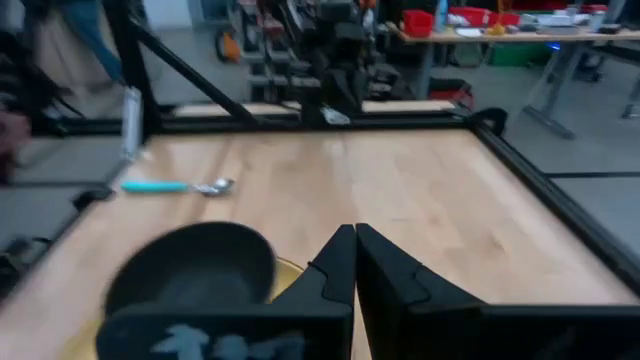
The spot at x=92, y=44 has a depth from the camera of 319.0 cm.
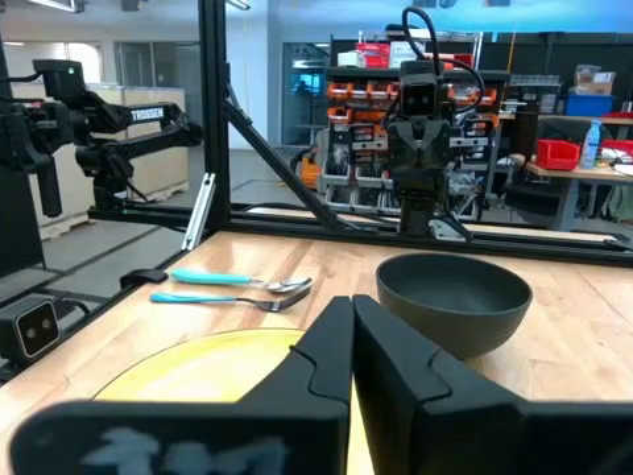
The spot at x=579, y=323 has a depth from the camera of 50.2 cm.
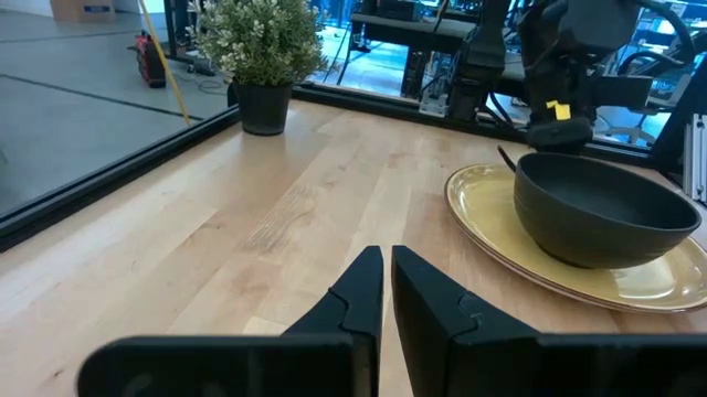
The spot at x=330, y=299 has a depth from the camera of 7.1 cm.
